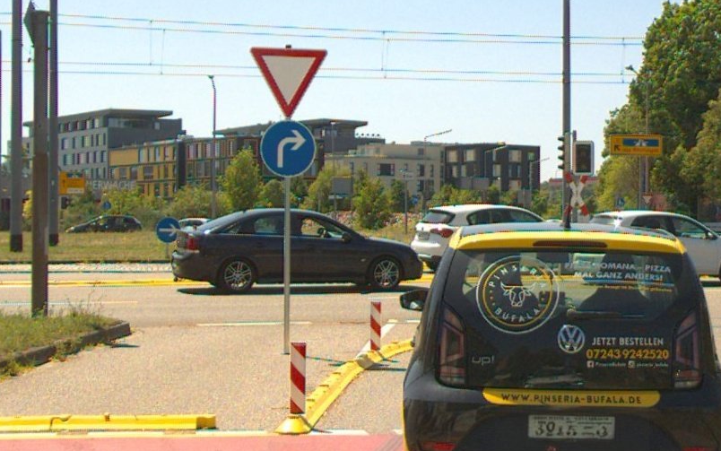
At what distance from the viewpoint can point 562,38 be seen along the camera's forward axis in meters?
51.5

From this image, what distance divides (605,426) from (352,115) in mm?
10039

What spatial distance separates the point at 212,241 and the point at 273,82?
402 inches

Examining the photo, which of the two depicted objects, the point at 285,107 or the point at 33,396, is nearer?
the point at 33,396

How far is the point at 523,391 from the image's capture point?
6.56 m

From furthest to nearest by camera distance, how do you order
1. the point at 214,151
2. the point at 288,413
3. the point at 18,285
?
the point at 18,285
the point at 214,151
the point at 288,413

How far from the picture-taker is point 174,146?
16.1 meters

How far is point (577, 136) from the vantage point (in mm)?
43035

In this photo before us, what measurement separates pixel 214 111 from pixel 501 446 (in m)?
10.3

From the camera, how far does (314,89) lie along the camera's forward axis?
16205 mm

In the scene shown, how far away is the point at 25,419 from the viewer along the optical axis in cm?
1073

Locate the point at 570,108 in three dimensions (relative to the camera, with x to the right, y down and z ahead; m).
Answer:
(7.59, -4.02, 51.84)

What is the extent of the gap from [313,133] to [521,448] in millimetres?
10204

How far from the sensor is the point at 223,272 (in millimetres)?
26137

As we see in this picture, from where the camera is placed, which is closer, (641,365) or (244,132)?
(641,365)

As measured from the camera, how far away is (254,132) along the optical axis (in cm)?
1618

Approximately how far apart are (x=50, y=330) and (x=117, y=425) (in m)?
5.51

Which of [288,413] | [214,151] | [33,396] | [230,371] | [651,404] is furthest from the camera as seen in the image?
[214,151]

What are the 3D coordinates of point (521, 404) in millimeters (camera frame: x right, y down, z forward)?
(711, 758, 6385)

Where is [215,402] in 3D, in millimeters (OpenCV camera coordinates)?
(-1165, 1361, 11959)

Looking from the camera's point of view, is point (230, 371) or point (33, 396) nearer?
point (33, 396)

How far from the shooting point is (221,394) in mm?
12439

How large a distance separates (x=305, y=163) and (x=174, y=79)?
1652 millimetres
